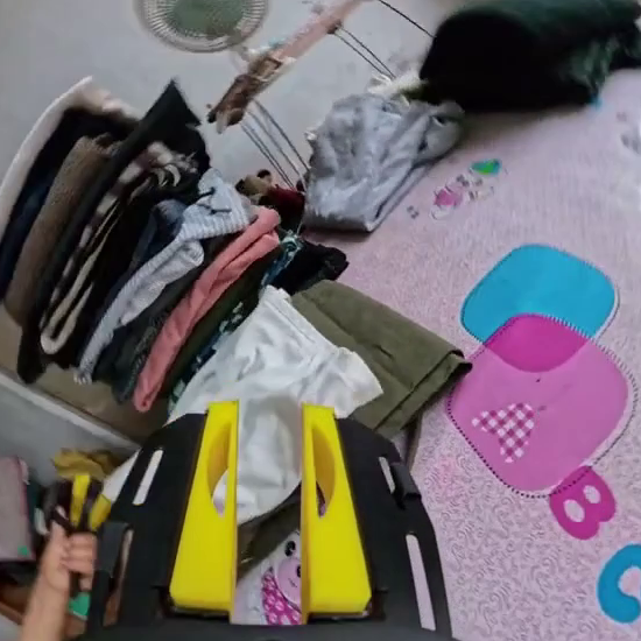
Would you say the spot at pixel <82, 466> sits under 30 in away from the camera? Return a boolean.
false

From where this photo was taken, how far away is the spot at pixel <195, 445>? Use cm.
8.5 cm, roughly.

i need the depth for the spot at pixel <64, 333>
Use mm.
460 mm.

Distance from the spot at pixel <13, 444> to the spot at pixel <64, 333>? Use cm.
About 232.0 cm.

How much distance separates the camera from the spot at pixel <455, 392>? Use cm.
The depth is 30.2 cm.

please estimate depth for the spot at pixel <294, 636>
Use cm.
About 3.6 cm from the camera.

